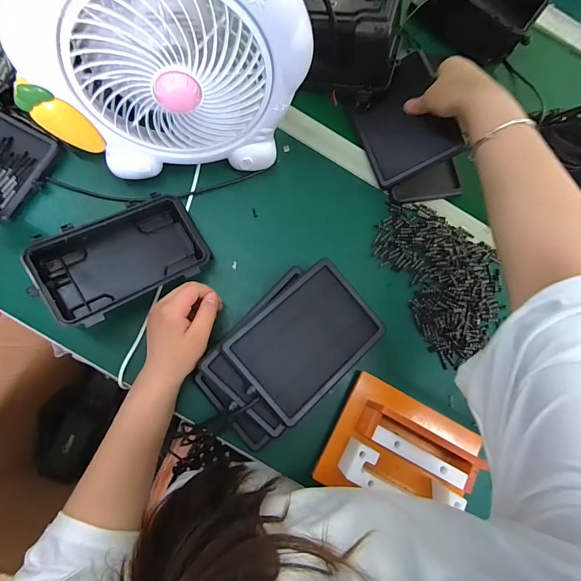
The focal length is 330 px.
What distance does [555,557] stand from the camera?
7.03 inches

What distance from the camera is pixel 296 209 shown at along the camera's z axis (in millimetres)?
458

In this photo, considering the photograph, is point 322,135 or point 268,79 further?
point 322,135

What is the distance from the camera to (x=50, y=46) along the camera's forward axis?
265 millimetres

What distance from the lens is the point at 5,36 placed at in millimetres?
259

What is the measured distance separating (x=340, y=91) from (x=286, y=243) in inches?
9.19

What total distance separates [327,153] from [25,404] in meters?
0.917

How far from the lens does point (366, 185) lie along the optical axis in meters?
0.472

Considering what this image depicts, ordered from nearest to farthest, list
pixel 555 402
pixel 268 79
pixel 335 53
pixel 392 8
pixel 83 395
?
pixel 555 402, pixel 268 79, pixel 392 8, pixel 335 53, pixel 83 395

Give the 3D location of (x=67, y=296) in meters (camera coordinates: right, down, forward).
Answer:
(-0.246, 0.007, 0.365)

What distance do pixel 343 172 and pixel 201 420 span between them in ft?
1.245

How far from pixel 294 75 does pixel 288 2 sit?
64mm

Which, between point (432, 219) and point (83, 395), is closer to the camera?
point (432, 219)

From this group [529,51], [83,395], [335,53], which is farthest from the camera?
[83,395]

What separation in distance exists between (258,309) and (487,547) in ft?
0.877

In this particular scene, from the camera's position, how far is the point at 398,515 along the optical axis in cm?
27.9

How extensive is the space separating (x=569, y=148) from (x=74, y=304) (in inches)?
27.22

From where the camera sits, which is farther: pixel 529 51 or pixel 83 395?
pixel 83 395

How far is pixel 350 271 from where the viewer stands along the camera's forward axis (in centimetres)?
45.4

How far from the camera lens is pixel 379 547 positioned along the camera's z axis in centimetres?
25.0

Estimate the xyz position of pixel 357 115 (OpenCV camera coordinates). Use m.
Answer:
(0.096, -0.252, 0.476)

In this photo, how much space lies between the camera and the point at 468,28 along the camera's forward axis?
2.087ft

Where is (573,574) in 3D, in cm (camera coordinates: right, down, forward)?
(14.4, 14.4, 16.8)
